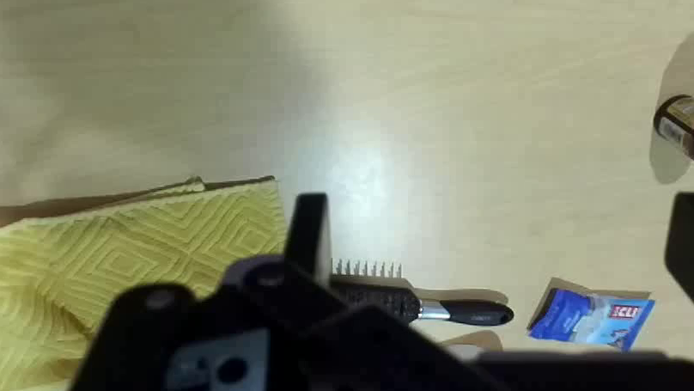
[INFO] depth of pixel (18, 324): 56.0 centimetres
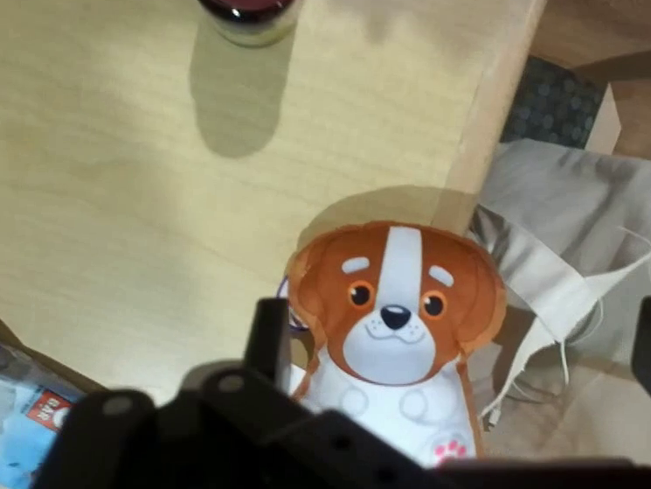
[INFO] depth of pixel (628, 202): 37.6 centimetres
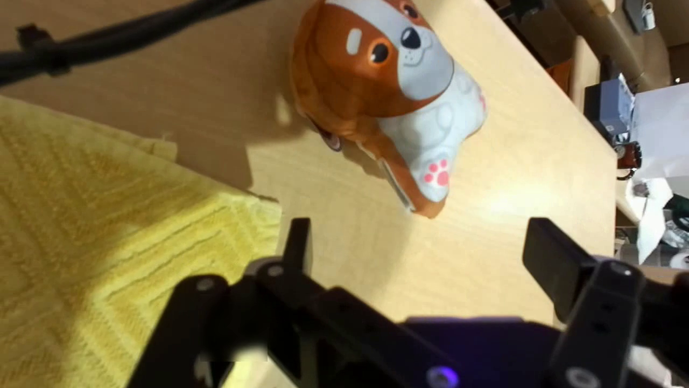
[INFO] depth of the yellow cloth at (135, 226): 16.8 centimetres
